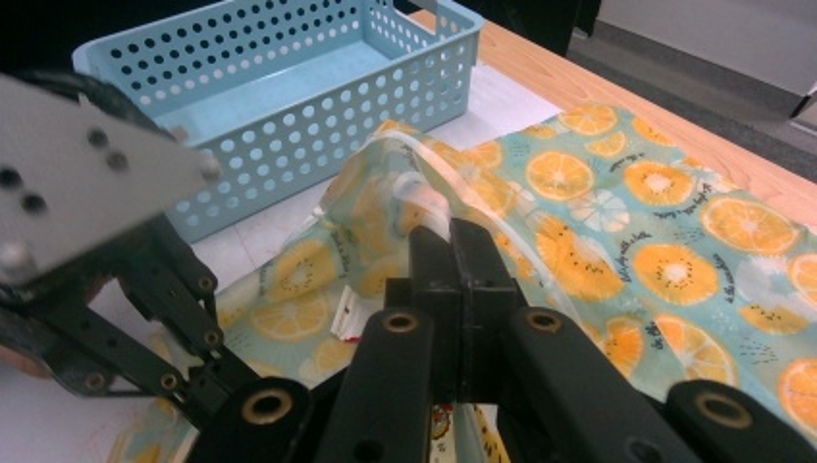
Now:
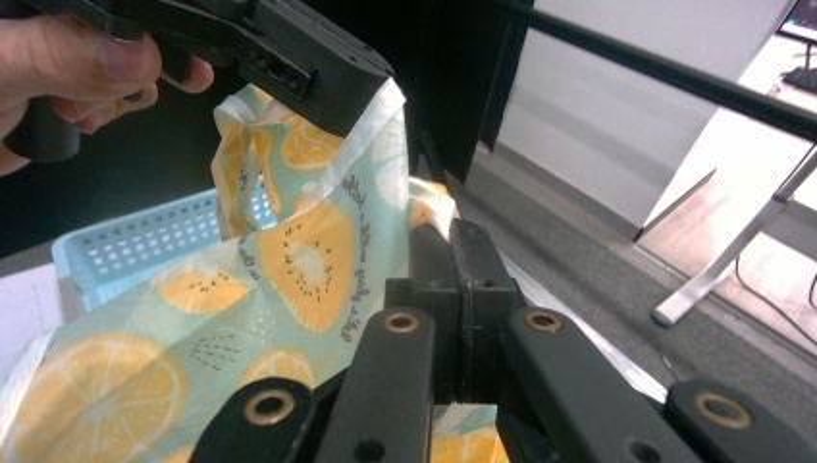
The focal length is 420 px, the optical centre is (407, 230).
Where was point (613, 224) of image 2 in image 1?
[761, 100]
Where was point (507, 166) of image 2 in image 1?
[612, 50]
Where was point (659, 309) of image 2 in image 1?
out of view
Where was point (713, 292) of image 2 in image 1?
out of view
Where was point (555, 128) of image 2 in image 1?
out of view
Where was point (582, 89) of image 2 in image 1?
out of view
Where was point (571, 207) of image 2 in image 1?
[699, 86]
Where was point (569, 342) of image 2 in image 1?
on the gripper
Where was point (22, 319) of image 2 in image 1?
hidden
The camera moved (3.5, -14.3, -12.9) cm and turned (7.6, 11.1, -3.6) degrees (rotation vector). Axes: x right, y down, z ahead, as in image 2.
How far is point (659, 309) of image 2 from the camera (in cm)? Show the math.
Same point in image 1: out of view, so can't triangulate
Estimated depth ≈ 139.7 cm
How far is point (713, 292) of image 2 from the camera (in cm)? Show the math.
Same point in image 1: out of view, so can't triangulate
Estimated depth ≈ 152.5 cm
